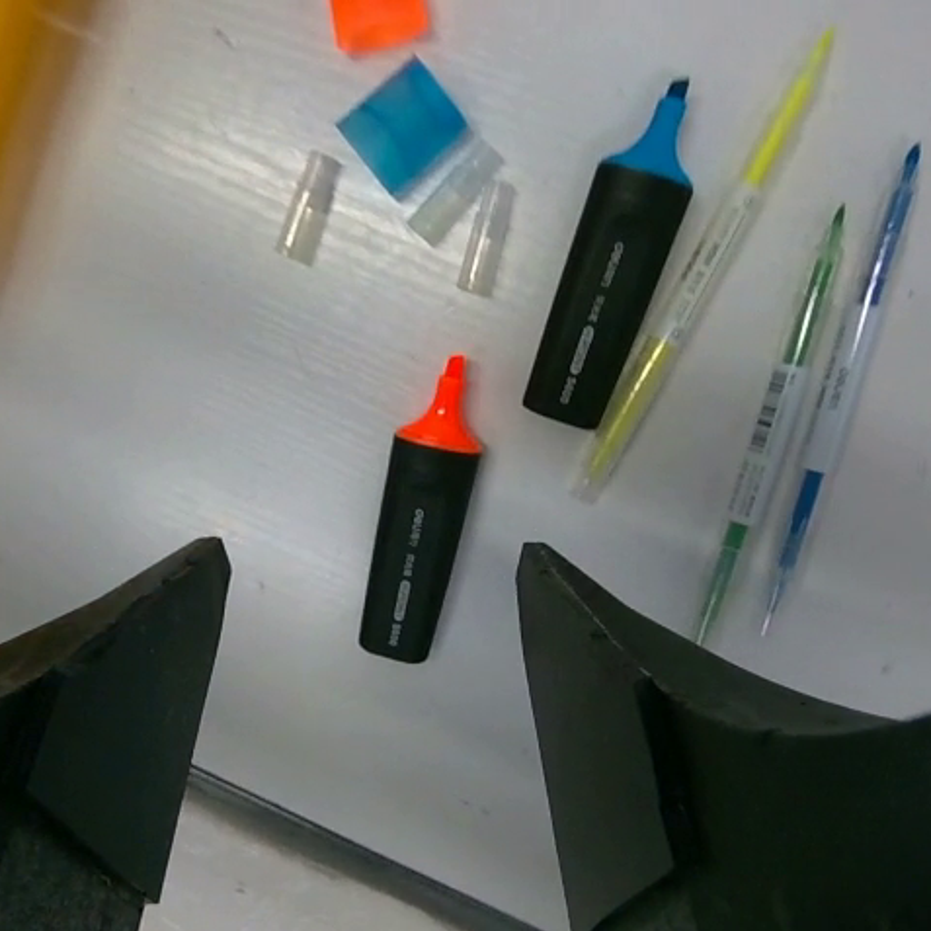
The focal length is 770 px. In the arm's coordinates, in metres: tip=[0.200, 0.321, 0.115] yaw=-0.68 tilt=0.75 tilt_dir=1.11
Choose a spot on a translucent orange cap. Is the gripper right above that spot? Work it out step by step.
Translucent orange cap: at (369, 34)
Going straight down, the gripper lands at: (438, 485)
Gap right in the image ≈ -0.022 m
Gap up in the image ≈ 0.134 m
Image right, in the arm's axes = (cos(yaw), sin(yaw)) = (cos(-0.68), sin(-0.68)) = (0.778, -0.629)
Image up, in the arm's axes = (-sin(yaw), cos(yaw)) = (0.629, 0.778)
Move = gap right × image right + gap up × image up = -0.022 × (0.778, -0.629) + 0.134 × (0.629, 0.778) = (0.067, 0.118) m
Target = tip + move = (0.200, 0.321) + (0.067, 0.118) = (0.267, 0.439) m
Length of the move = √(0.067² + 0.118²) = 0.136 m
Lined up (within 0.02 m)? 0.136 ≥ 0.02, so no
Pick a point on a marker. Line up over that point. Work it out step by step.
Marker: at (434, 457)
Going straight down, the gripper lands at: (438, 485)
Gap right in the image ≈ -0.001 m
Gap up in the image ≈ 0.009 m
Image right, in the arm's axes = (cos(yaw), sin(yaw)) = (cos(-0.68), sin(-0.68)) = (0.778, -0.629)
Image up, in the arm's axes = (-sin(yaw), cos(yaw)) = (0.629, 0.778)
Move = gap right × image right + gap up × image up = -0.001 × (0.778, -0.629) + 0.009 × (0.629, 0.778) = (0.005, 0.008) m
Target = tip + move = (0.200, 0.321) + (0.005, 0.008) = (0.205, 0.329) m
Length of the move = √(0.005² + 0.008²) = 0.009 m
Lined up already (within 0.02 m)? 0.009 < 0.02, so yes
